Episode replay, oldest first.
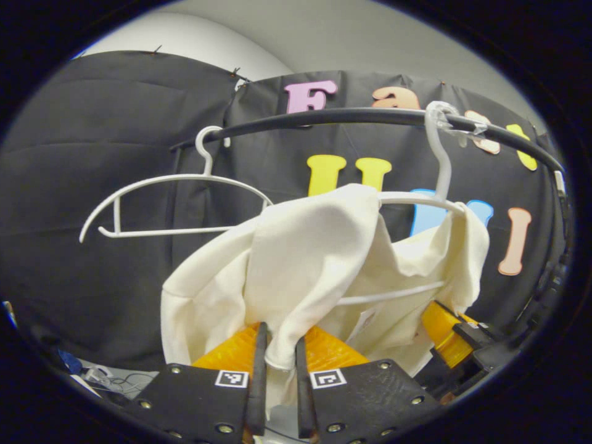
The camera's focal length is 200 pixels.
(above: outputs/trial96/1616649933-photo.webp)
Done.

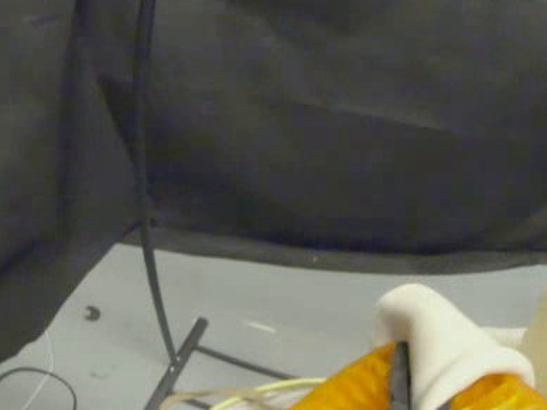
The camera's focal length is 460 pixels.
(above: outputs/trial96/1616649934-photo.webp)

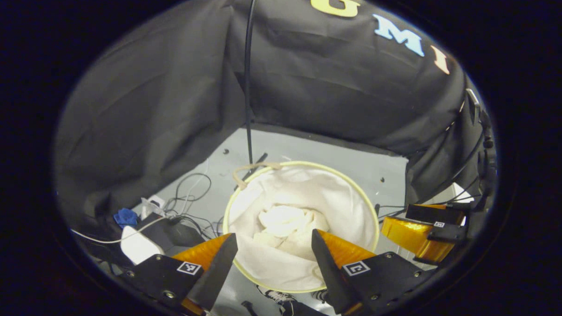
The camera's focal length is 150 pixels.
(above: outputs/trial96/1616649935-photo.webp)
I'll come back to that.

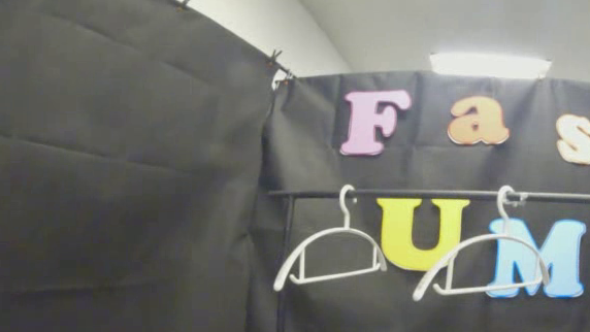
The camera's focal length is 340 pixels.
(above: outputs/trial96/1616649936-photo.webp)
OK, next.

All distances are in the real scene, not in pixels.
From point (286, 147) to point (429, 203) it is 635 millimetres.
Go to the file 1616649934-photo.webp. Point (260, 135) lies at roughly 1089 millimetres from the camera.
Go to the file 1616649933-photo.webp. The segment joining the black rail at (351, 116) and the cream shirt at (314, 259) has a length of 151 millimetres.
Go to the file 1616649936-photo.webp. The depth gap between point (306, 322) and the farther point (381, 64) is 2034 millimetres.
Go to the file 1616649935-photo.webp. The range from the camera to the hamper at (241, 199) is 387 millimetres.
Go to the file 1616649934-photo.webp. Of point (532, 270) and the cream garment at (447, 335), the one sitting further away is point (532, 270).
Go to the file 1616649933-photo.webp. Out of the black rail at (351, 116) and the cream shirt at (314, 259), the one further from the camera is the black rail.
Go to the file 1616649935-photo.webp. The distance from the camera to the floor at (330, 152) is 1116 millimetres.
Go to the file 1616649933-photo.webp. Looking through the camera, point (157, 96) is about 567 millimetres away.
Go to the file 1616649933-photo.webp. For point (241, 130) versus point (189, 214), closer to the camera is point (241, 130).
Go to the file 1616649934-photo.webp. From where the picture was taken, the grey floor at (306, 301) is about 1272 millimetres away.
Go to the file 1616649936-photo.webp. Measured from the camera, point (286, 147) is 1376 millimetres away.
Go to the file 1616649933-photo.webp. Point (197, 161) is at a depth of 844 millimetres.
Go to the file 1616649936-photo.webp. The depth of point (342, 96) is 1391 millimetres.
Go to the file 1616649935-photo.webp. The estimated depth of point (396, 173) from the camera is 1014 millimetres.
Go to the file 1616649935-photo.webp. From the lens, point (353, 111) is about 911 millimetres away.
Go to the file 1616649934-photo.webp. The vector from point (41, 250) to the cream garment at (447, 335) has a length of 1159 millimetres.
